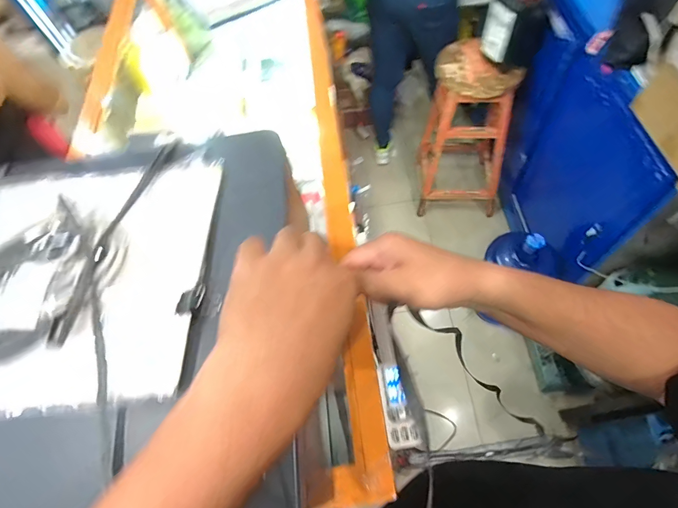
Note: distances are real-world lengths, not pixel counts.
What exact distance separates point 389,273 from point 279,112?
0.809 m

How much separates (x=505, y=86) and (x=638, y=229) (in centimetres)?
67.4

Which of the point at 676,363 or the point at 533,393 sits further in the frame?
the point at 533,393

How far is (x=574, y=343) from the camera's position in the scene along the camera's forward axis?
322 millimetres

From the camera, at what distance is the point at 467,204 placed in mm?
1821

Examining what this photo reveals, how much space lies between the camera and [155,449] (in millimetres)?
162

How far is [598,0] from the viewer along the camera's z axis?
105.7 centimetres

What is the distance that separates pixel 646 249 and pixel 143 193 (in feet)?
4.046

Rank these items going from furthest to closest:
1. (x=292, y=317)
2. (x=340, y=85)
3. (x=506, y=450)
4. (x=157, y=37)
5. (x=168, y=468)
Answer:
(x=340, y=85) > (x=506, y=450) > (x=157, y=37) > (x=292, y=317) > (x=168, y=468)

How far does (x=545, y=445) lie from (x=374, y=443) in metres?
1.309

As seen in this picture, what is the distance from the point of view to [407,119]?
2290 mm

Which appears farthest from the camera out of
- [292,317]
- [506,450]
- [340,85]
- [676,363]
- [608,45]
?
[340,85]

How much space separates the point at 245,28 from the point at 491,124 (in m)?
0.981

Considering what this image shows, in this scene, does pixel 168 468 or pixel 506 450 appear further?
pixel 506 450

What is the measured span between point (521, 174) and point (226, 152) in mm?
1492

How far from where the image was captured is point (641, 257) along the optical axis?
1013 millimetres

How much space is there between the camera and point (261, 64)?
113.0 cm

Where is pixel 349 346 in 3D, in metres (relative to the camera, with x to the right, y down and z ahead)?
(0.013, 0.109, 0.419)

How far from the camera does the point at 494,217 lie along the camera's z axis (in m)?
1.795

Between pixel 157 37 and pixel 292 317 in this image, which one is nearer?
pixel 292 317

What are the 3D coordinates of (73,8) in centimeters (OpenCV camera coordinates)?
(-145.0, -134.0, 223.0)

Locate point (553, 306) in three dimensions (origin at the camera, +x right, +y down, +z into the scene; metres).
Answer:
(0.192, 0.047, 0.310)

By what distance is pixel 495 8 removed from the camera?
1214mm
